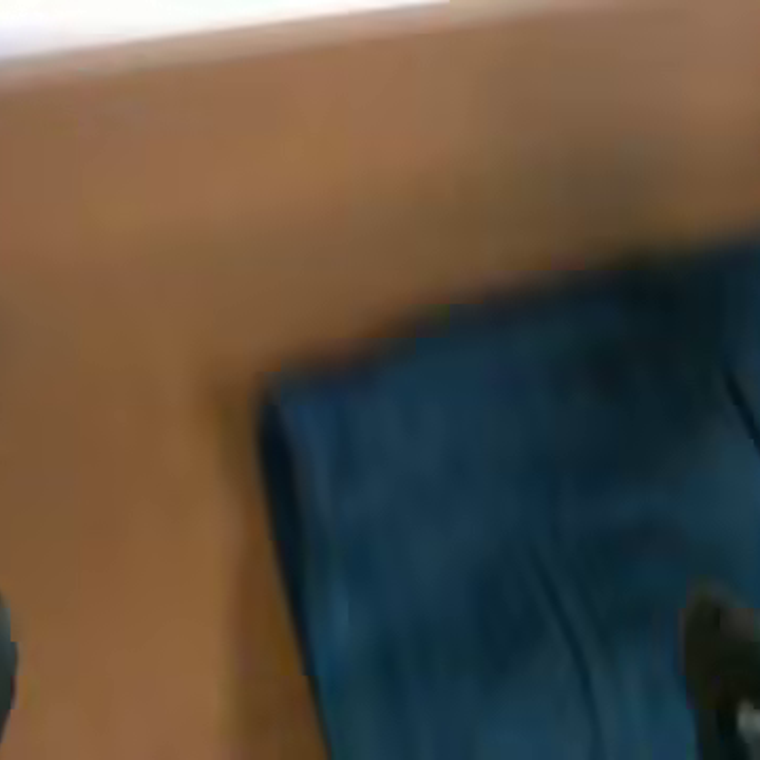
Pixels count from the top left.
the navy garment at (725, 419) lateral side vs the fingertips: Right
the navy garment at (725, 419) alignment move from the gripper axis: Right 0.185 m, down 0.093 m
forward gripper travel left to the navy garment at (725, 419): 0.224 m
